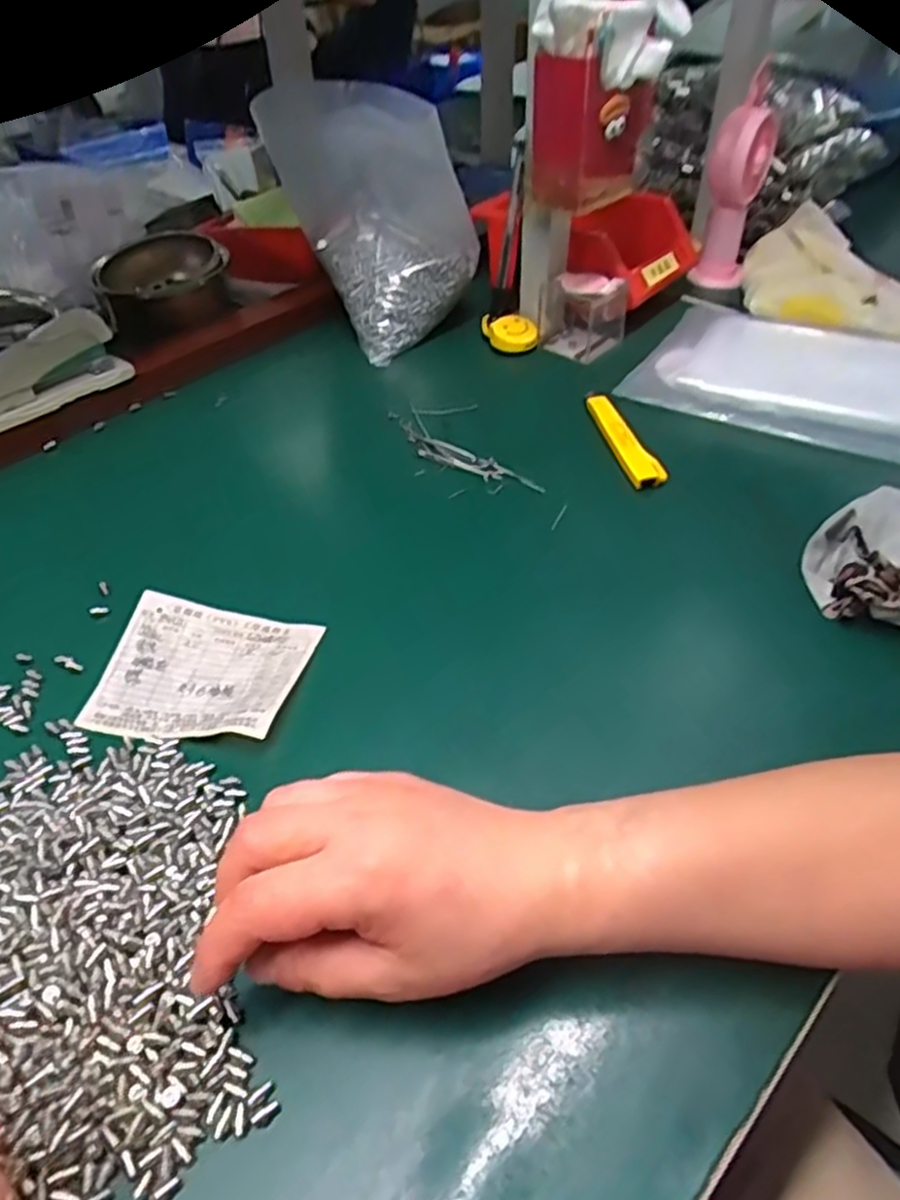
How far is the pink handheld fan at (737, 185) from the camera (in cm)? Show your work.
Opposite edges: (764, 62), (711, 302)
True size parallel to the image plane ≈ 24.2 cm
Apparent size = √((764 - 711)² + (302 - 62)²) = 246 px
Focal length ≈ 760 px
Distance = focal length × true size / apparent size = 760 × 24.2 / 246 = 74.8 cm
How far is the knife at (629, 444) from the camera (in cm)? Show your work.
Opposite edges: (588, 395), (656, 487)
True size parallel to the image plane ≈ 8.5 cm
Apparent size = √((656 - 588)² + (487 - 395)²) = 114 px
Distance = focal length × true size / apparent size = 760 × 8.5 / 114 = 56.7 cm
